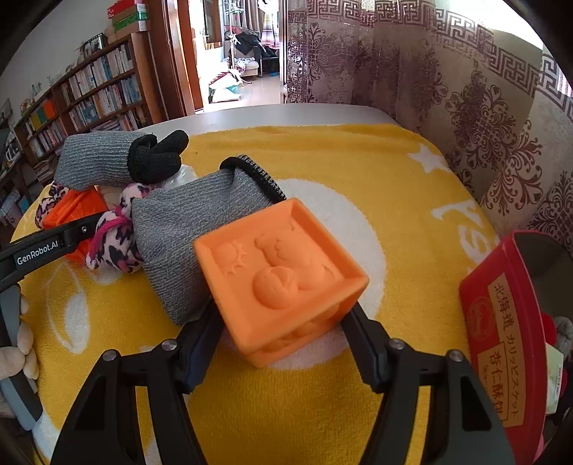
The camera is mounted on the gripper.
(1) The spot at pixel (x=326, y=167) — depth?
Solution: 21.1 cm
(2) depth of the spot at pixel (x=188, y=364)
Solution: 6.7 cm
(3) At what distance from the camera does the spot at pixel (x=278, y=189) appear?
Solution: 13.4 cm
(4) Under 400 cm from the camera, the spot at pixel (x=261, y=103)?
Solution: Yes
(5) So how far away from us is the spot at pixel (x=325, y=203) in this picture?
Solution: 17.7 cm
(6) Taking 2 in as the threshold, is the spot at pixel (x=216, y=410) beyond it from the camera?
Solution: Yes
